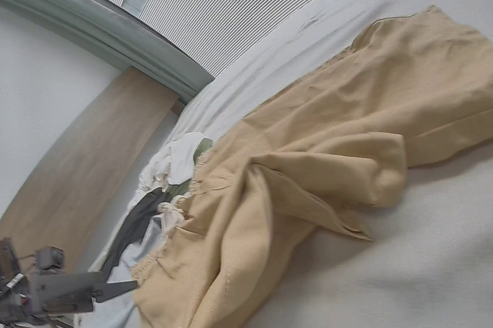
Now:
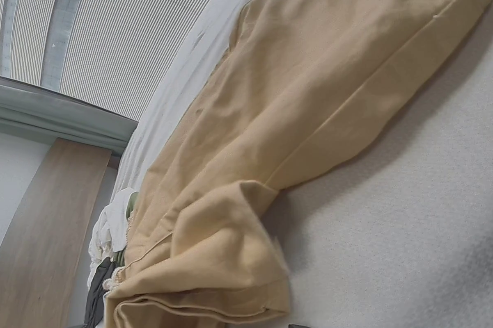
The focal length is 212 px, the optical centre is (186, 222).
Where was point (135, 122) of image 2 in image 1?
[211, 76]
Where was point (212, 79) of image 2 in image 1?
[330, 67]
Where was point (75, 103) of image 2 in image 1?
[160, 38]
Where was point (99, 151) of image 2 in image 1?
[167, 91]
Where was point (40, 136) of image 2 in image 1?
[114, 59]
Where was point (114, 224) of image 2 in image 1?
[177, 159]
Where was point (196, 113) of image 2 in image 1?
[308, 88]
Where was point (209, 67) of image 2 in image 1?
[322, 53]
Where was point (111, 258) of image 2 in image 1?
[164, 189]
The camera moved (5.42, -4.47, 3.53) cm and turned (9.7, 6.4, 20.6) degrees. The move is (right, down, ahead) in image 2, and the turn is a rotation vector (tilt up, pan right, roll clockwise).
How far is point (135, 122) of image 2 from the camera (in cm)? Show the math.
In image 1: (211, 76)
Lens distortion: too large to triangulate
Estimated depth ~ 121.6 cm
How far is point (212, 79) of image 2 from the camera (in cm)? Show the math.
In image 1: (330, 67)
Lens distortion: too large to triangulate
Estimated depth ~ 21.3 cm
